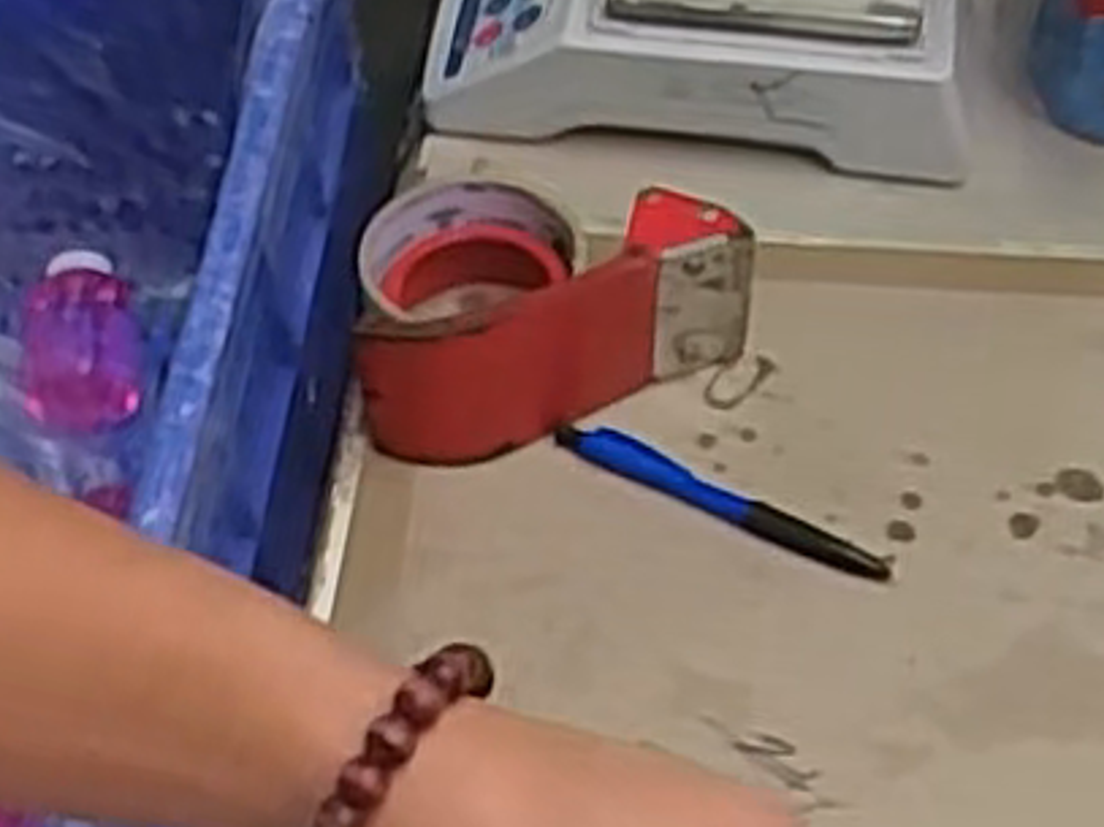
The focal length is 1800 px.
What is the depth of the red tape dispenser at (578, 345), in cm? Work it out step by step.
Opposite edges: (354, 347), (751, 308)
Physical span across the line of sight: about 14.7 cm
Span in the image = sqrt((751 - 354)^2 + (347 - 308)^2) = 399 px
Depth = focal length * physical span / span in the image = 1800 * 14.7 / 399 = 66.3 cm
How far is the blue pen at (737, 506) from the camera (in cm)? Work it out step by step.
Opposite edges: (563, 429), (891, 574)
Physical span across the line of sight: about 12.7 cm
Span in the image = sqrt((891 - 563)^2 + (574 - 429)^2) = 359 px
Depth = focal length * physical span / span in the image = 1800 * 12.7 / 359 = 63.7 cm
